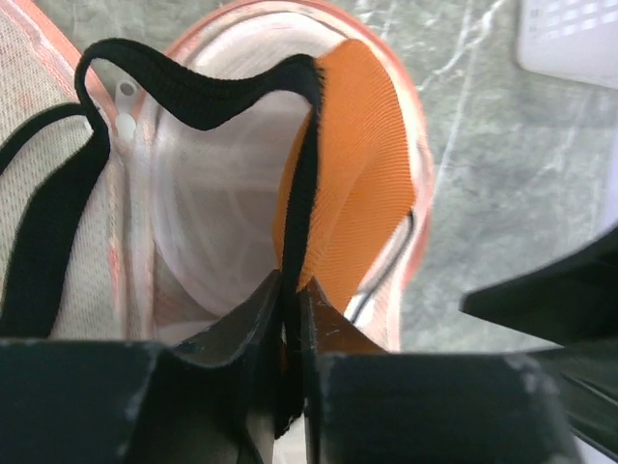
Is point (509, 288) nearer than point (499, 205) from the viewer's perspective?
Yes

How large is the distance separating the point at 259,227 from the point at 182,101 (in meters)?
0.070

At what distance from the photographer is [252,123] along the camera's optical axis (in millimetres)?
180

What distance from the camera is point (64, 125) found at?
0.143 meters

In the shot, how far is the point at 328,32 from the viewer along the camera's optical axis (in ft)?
0.609

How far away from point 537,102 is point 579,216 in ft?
0.671

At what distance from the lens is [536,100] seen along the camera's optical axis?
37.2 centimetres

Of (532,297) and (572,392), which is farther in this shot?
(532,297)

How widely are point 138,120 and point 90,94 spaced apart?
0.061 feet

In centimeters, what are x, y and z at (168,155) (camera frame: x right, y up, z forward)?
(-5.7, 3.2, 15.4)

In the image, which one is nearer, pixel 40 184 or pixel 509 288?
pixel 40 184

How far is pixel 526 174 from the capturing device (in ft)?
1.256

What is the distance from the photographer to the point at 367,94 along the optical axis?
13.7cm

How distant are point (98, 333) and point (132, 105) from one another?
9.6 cm

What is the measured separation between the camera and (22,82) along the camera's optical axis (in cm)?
13.4

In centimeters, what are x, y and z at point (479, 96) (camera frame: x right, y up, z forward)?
(14.2, 11.4, 31.0)

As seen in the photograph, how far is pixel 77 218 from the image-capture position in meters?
0.148
